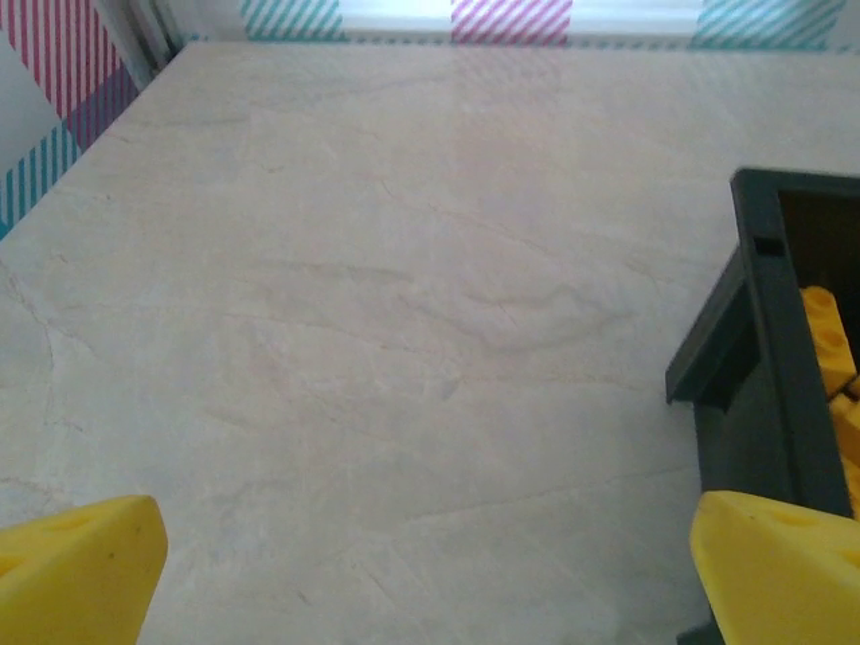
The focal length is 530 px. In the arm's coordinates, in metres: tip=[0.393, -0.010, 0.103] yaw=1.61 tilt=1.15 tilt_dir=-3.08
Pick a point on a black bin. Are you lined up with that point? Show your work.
Black bin: pixel (745, 366)
Spot straight below the gripper: (440, 621)
Gap right in the image ≈ 0.094 m
Gap up in the image ≈ 0.057 m
Image right, in the arm's axes = (cos(yaw), sin(yaw)) = (cos(1.61), sin(1.61)) = (-0.039, 0.999)
Image up, in the arm's axes = (-sin(yaw), cos(yaw)) = (-0.999, -0.039)
Move = gap right × image right + gap up × image up = 0.094 × (-0.039, 0.999) + 0.057 × (-0.999, -0.039) = (-0.061, 0.092) m
Goal = tip + move = (0.393, -0.010) + (-0.061, 0.092) = (0.332, 0.082) m
Distance to move = √((-0.061)² + 0.092²) = 0.110 m
Lined up (within 0.02 m)? 0.110 ≥ 0.02, so no
